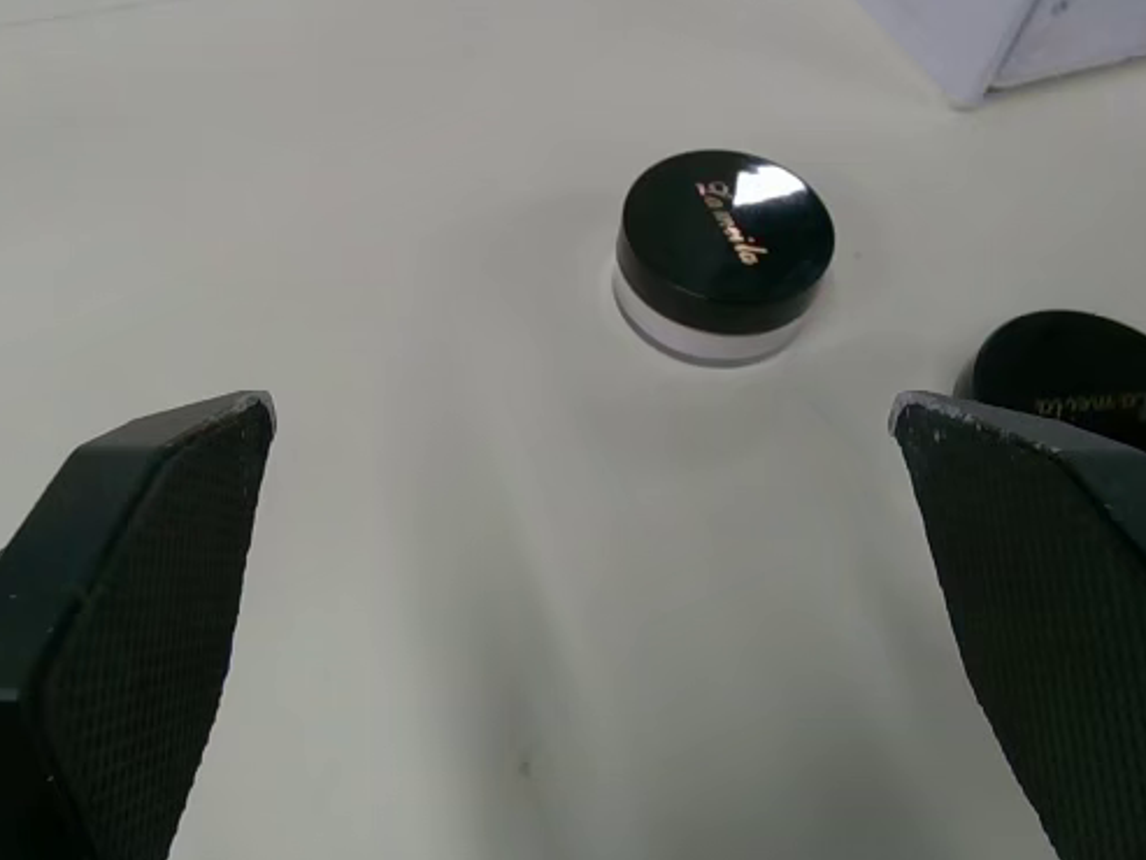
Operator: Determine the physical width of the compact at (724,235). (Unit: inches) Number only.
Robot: 1.9
